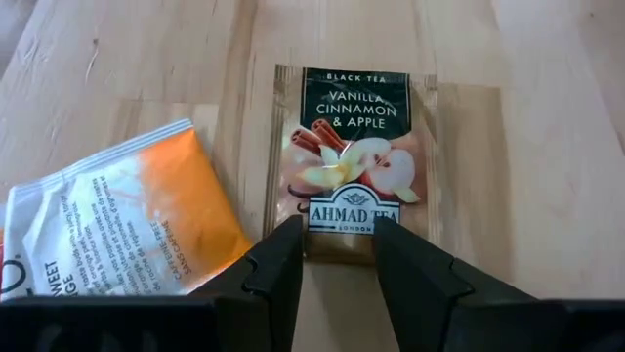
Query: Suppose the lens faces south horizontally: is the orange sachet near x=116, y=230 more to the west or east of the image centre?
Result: east
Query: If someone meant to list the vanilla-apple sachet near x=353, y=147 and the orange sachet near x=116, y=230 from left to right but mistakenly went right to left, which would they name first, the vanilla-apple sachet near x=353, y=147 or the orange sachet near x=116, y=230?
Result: the vanilla-apple sachet
